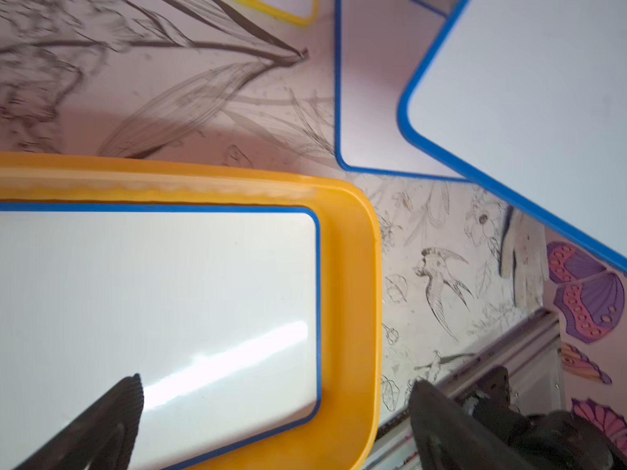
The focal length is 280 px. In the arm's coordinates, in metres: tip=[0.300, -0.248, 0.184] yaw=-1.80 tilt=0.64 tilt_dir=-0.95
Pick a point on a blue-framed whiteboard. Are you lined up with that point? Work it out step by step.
Blue-framed whiteboard: at (57, 298)
Going straight down, the gripper lands at: (193, 300)
Error right in the picture ≈ -0.098 m
Error up in the picture ≈ 0.010 m
Picture right, in the arm's axes = (cos(yaw), sin(yaw)) = (cos(-1.80), sin(-1.80)) = (-0.227, -0.974)
Picture up, in the arm's axes = (-sin(yaw), cos(yaw)) = (0.974, -0.227)
Move = error right × picture right + error up × picture up = -0.098 × (-0.227, -0.974) + 0.010 × (0.974, -0.227) = (0.032, 0.093) m
Goal = tip + move = (0.300, -0.248) + (0.032, 0.093) = (0.332, -0.155) m
Length of the move = √(0.032² + 0.093²) = 0.098 m
Lined up (within 0.02 m)? 0.098 ≥ 0.02, so no
